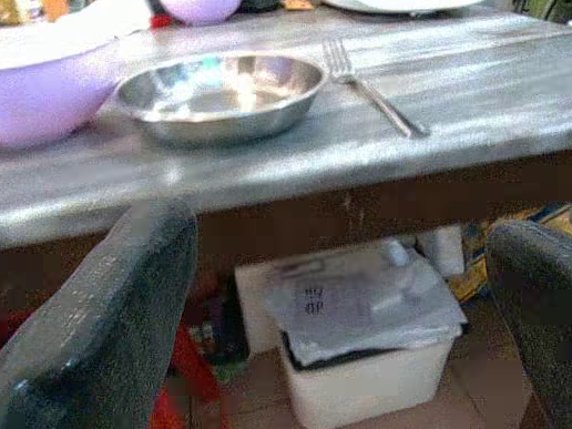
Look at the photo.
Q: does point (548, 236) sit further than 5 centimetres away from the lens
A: yes
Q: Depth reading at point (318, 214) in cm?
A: approximately 33.0 centimetres
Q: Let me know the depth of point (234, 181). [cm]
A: approximately 27.3 centimetres
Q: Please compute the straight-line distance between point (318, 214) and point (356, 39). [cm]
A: approximately 32.2 centimetres
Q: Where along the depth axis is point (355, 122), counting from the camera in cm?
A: approximately 32.8 centimetres
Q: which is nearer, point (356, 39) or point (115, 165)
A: point (115, 165)
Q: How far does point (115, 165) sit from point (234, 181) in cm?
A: approximately 8.4 centimetres
